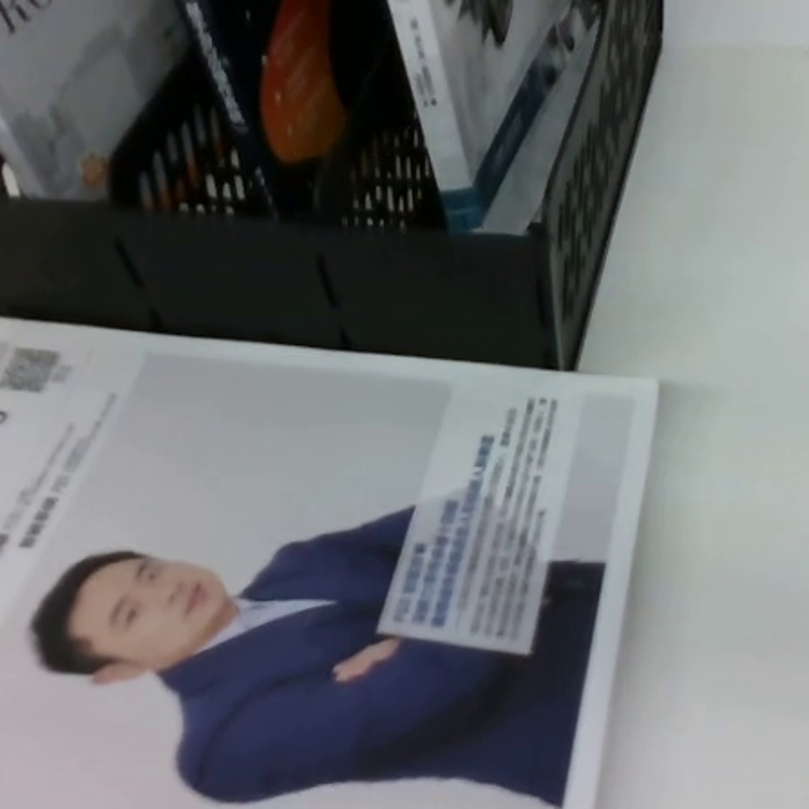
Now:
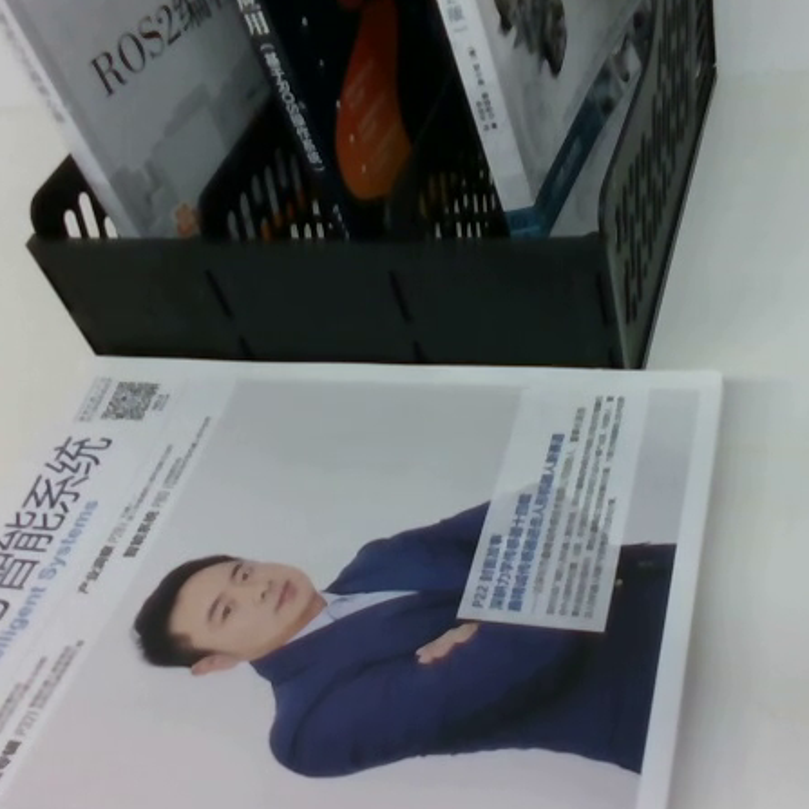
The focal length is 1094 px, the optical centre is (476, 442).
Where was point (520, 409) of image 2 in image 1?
[449, 407]
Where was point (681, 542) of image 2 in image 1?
[611, 560]
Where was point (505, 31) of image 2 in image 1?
[450, 0]
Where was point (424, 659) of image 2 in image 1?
[341, 677]
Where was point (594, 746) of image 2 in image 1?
[515, 778]
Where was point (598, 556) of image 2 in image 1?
[525, 572]
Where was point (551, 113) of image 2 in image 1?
[493, 86]
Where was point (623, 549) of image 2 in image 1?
[551, 565]
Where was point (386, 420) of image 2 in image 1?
[307, 409]
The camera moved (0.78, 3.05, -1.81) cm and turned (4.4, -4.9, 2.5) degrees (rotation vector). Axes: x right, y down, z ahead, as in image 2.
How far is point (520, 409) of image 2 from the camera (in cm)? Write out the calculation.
Same point in image 1: (449, 407)
Lens distortion: small
Without the rotation = (449, 407) rotated by (-4.4, 4.9, -2.5) degrees = (543, 490)
Disparity in y = 490 - 409 = 81 px
Pixels from centre = 490 - 442 = 48 px
Depth = (focal length * move down - pixels from centre * move ahead) / disparity = (1094 * 3.05 - 48 * (-1.81)) / 81 = (3336.7 - (-86.88)) / 81 = 3423.58 / 81 = 42.3 cm
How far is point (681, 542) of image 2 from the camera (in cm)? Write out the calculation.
Same point in image 1: (611, 560)
Lens distortion: small
Without the rotation = (611, 560) rotated by (-4.4, 4.9, -2.5) degrees = (716, 640)
Disparity in y = 640 - 542 = 98 px
Pixels from centre = 640 - 442 = 198 px
Depth = (focal length * move down - pixels from centre * move ahead) / disparity = (1094 * 3.05 - 198 * (-1.81)) / 98 = (3336.7 - (-358.38)) / 98 = 3695.08 / 98 = 37.7 cm
